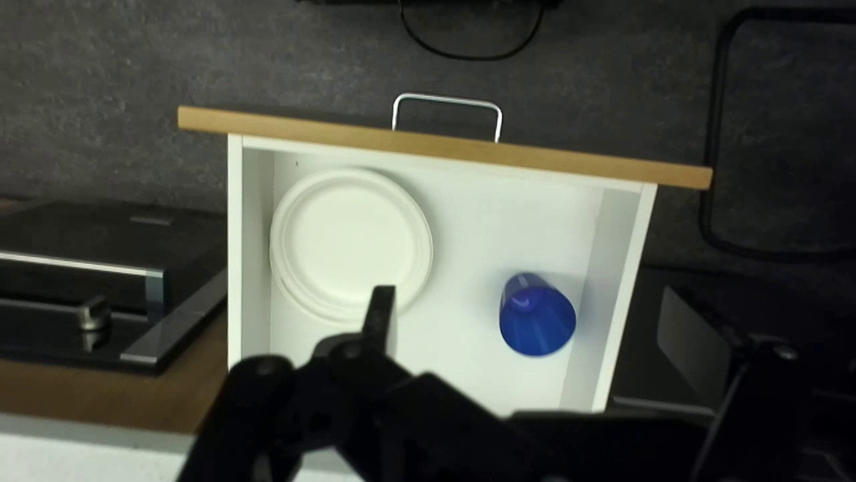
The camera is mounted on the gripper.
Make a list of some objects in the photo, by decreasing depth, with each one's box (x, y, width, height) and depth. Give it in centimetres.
- white plate: [270, 169, 163, 157]; 54.6 cm
- blue plastic cup: [500, 272, 76, 84]; 49.5 cm

